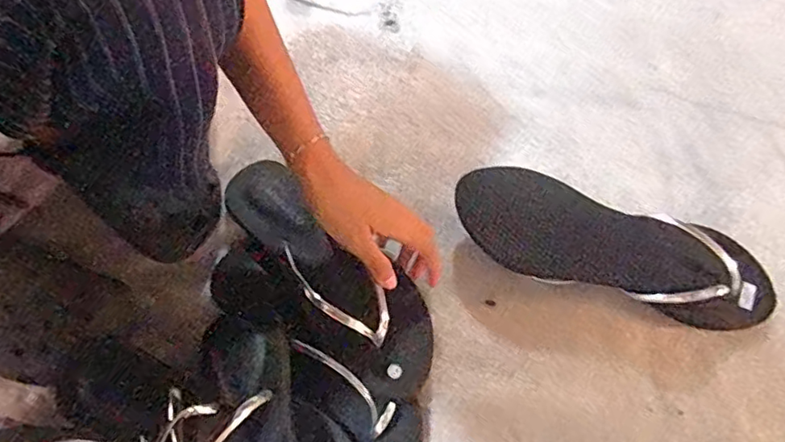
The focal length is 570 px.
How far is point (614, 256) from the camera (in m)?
0.502
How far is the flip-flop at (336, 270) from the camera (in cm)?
49.7
